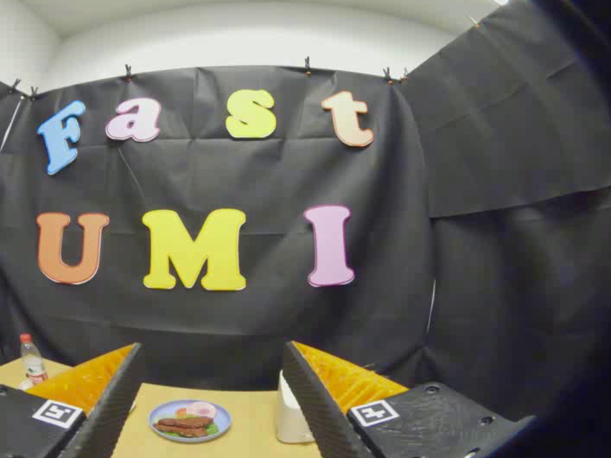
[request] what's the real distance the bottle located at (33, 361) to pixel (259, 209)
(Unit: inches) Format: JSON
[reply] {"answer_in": 32.5}
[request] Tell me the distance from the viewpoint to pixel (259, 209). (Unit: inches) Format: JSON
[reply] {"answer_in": 33.1}
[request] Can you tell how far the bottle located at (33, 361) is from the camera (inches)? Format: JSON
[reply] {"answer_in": 13.4}
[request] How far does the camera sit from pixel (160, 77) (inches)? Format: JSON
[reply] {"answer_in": 32.1}
